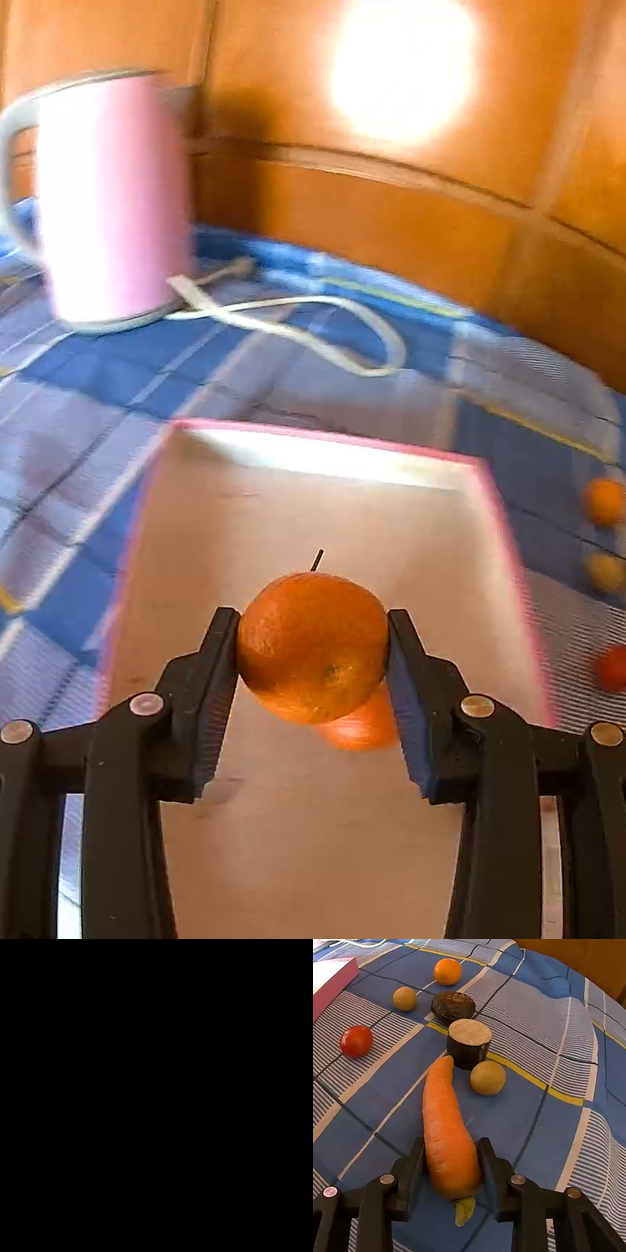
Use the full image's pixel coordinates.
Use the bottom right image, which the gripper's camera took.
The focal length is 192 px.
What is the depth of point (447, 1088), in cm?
13.0
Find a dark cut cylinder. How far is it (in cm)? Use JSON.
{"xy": [470, 1044], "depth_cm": 13.8}
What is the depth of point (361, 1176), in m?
0.109
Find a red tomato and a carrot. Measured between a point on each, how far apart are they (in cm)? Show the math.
Red tomato: pixel (356, 1041), depth ≈ 14.2 cm
Carrot: pixel (448, 1121), depth ≈ 11.4 cm
Difference across the image ≈ 9.7 cm
Depth difference = 14.2 - 11.4 = 2.8 cm
Total distance = sqrt(difference across the image^2 + depth difference^2) = sqrt(9.7^2 + 2.8^2) = 10.1 cm
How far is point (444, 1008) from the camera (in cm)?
16.9
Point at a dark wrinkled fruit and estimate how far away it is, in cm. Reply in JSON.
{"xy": [454, 1005], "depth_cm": 16.8}
